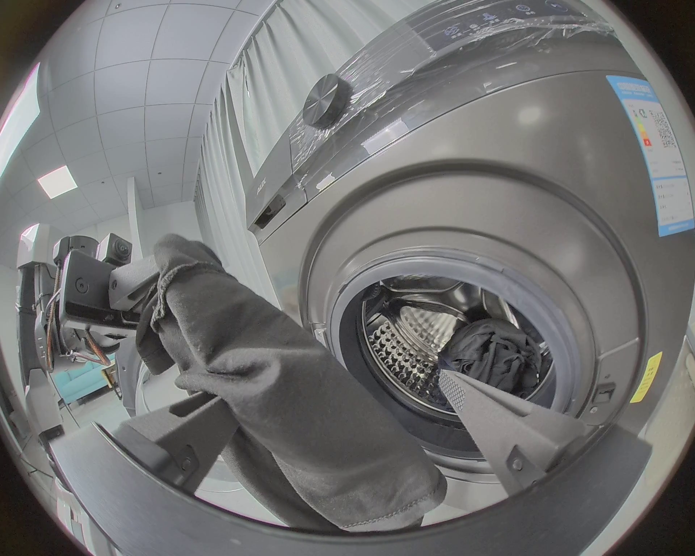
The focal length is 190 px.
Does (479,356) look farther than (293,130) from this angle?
Yes

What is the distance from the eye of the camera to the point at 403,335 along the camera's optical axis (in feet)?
1.842

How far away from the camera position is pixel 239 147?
115.0 cm

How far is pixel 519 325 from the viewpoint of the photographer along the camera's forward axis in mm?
299

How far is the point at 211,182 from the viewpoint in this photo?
5.645ft

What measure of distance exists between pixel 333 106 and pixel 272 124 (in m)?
1.281

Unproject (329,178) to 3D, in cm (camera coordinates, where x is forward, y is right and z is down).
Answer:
(18.4, -2.0, -10.4)

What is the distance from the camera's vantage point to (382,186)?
0.157 metres

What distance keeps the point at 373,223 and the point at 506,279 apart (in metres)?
0.128

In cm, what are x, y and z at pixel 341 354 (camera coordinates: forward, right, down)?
(29.1, -1.1, 12.4)

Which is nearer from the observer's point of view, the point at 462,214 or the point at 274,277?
the point at 462,214

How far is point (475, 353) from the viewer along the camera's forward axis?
0.966 feet

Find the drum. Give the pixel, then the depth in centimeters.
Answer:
(405, 333), 56.0 centimeters

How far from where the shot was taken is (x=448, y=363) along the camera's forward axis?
393 mm

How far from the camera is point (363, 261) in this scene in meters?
0.208

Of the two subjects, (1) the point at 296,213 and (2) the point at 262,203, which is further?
(2) the point at 262,203

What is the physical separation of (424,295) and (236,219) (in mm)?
1575

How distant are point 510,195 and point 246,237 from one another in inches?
62.11
